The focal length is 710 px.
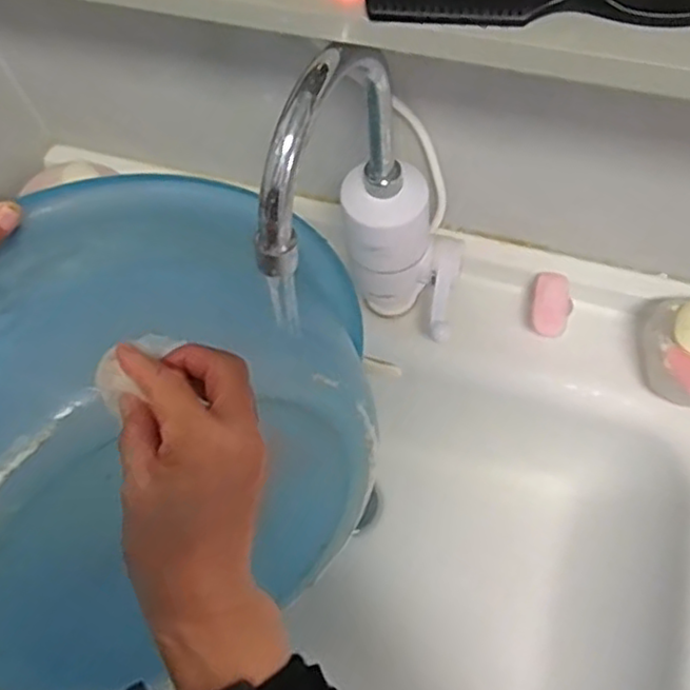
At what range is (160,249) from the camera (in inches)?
17.68

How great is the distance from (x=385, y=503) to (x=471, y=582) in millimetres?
110

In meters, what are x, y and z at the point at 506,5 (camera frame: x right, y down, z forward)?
(0.078, -0.163, 0.320)

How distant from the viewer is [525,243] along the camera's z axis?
64.6 cm

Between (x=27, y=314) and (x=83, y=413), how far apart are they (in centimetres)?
7.3

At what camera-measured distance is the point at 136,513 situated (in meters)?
0.333

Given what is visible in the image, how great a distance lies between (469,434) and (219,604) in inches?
16.70

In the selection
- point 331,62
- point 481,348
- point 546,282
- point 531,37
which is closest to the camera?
point 531,37

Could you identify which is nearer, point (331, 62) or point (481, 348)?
point (331, 62)

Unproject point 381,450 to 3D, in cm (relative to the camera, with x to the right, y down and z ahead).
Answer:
(3.9, 10.5, 73.4)

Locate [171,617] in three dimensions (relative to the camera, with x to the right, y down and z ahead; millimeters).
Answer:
(-73, 115, 321)

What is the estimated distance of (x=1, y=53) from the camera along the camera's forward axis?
24.64 inches

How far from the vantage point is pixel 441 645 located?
0.679m

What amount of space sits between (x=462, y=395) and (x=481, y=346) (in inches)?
2.14

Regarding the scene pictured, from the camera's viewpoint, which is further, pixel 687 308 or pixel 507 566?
pixel 507 566

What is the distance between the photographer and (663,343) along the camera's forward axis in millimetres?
556

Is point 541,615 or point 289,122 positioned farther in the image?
point 541,615

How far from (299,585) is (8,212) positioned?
34.1cm

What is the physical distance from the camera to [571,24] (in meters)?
0.320

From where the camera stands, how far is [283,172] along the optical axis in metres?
0.351

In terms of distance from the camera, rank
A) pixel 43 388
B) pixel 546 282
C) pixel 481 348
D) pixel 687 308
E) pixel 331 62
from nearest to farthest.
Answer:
1. pixel 331 62
2. pixel 43 388
3. pixel 687 308
4. pixel 546 282
5. pixel 481 348

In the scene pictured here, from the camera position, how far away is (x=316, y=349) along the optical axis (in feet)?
1.483

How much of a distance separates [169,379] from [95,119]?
20.16 inches
